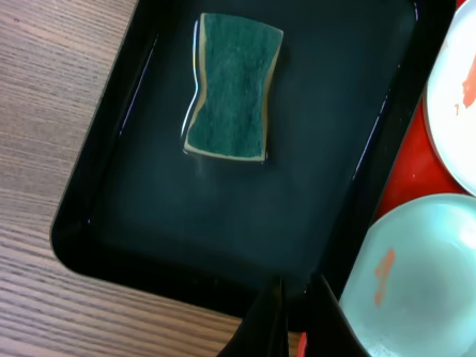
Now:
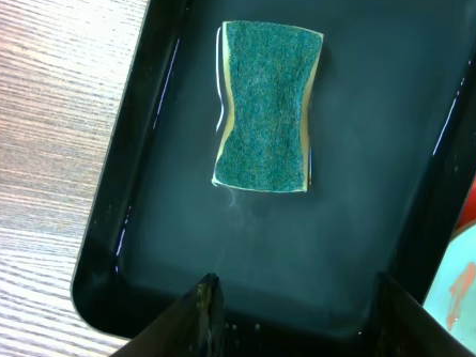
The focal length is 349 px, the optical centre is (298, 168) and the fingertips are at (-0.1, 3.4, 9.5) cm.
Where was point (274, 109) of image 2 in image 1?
[240, 89]
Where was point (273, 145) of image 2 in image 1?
[238, 118]
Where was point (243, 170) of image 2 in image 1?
[211, 137]
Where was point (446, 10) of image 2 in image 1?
[382, 23]
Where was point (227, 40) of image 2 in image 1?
[204, 28]
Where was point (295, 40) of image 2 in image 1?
[261, 33]
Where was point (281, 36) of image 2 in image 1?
[250, 29]
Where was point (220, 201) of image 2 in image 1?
[189, 168]
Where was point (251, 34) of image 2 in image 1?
[225, 25]
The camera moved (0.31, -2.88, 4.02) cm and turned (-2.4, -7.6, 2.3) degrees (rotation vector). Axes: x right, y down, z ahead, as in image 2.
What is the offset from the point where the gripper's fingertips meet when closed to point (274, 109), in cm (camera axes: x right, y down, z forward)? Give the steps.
Same point in image 1: (240, 89)
Lens distortion: small
Without the rotation = (240, 89) rotated by (2.4, 7.6, -2.3) degrees = (283, 76)
Disparity in y = 76 - 109 = -33 px
Pixels from centre = 76 - 168 = -92 px
Depth = (focal length · move down - pixels from centre · move ahead) / disparity = (349 · (-2.88) - (-92) · 4.02) / (-33) = (-1005.12 - (-369.84)) / (-33) = -635.28 / (-33) = 19.3 cm
Right of the camera = (x - centre x) · depth / focal length = (274 - 298) · 19.3 / 349 = -1.3 cm
Down from the camera = (y - centre y) · depth / focal length = (109 - 168) · 19.3 / 349 = -3.3 cm
From the fingertips = (right, down, depth) - fingertips = (-1.3, -3.3, 19.3) - (-0.1, 3.4, 9.5) = (-1.2, -6.7, 9.8) cm
If I closed now, would that point be between the fingertips? no
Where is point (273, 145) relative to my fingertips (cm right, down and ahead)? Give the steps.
Same point in image 1: (238, 118)
Lens distortion: small
Without the rotation = (238, 118) rotated by (2.4, 7.6, -2.3) degrees = (282, 105)
Disparity in y = 105 - 145 = -40 px
Pixels from centre = 105 - 168 = -63 px
Depth = (focal length · move down - pixels from centre · move ahead) / disparity = (349 · (-2.88) - (-63) · 4.02) / (-40) = (-1005.12 - (-253.26)) / (-40) = -751.86 / (-40) = 18.8 cm
Right of the camera = (x - centre x) · depth / focal length = (273 - 298) · 18.8 / 349 = -1.3 cm
Down from the camera = (y - centre y) · depth / focal length = (145 - 168) · 18.8 / 349 = -1.2 cm
From the fingertips = (right, down, depth) - fingertips = (-1.3, -1.2, 18.8) - (-0.1, 3.4, 9.5) = (-1.2, -4.6, 9.3) cm
If I closed now, would that point be between the fingertips? no
